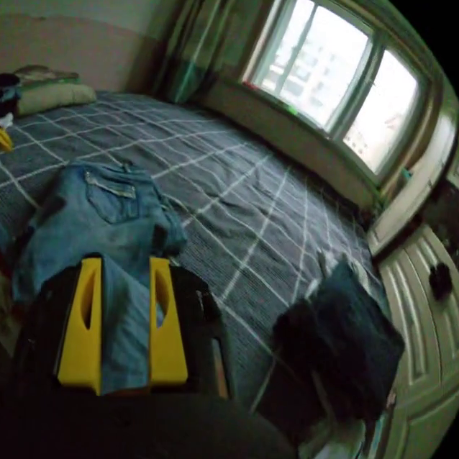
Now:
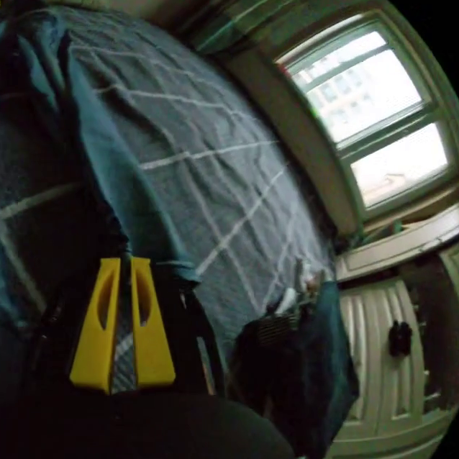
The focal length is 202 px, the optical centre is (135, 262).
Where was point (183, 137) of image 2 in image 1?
[191, 198]
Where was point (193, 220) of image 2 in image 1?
[215, 256]
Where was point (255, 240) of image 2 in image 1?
[271, 253]
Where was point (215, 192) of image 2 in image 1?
[227, 229]
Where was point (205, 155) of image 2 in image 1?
[212, 204]
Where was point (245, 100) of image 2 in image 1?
[232, 129]
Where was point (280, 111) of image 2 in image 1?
[264, 125]
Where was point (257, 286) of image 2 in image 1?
[282, 286]
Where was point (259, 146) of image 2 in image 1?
[255, 169]
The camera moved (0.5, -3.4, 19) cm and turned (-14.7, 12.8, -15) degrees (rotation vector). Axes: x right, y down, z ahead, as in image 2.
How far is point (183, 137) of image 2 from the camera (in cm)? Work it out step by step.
In image 1: (191, 198)
Lens distortion: too large to triangulate
Depth ≈ 45.5 cm
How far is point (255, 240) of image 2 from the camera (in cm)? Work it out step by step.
In image 1: (271, 253)
Lens distortion: too large to triangulate
Depth ≈ 52.2 cm
